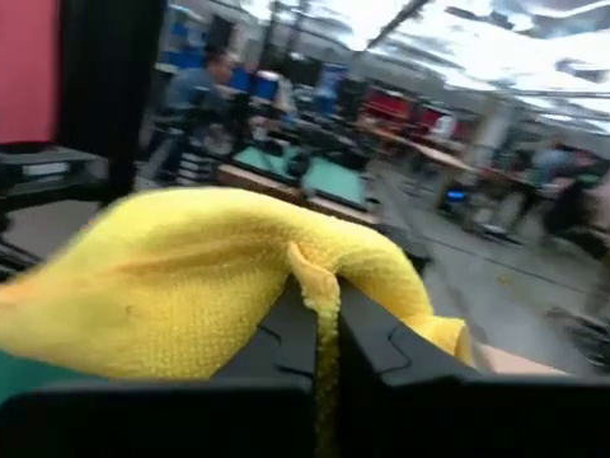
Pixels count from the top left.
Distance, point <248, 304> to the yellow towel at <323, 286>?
0.02 metres
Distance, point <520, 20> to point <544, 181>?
1.96 metres
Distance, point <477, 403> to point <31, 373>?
0.59 metres
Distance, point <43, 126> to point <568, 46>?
5.75 metres
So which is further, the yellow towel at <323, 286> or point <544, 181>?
point <544, 181>
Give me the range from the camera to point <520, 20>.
5.15 metres
